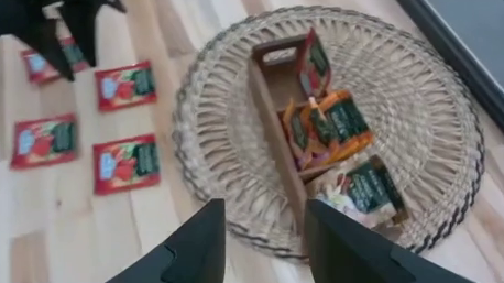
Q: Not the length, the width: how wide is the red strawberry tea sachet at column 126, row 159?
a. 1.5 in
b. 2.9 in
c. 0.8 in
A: b.
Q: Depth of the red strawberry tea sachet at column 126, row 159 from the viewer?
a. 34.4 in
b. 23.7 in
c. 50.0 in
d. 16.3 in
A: d.
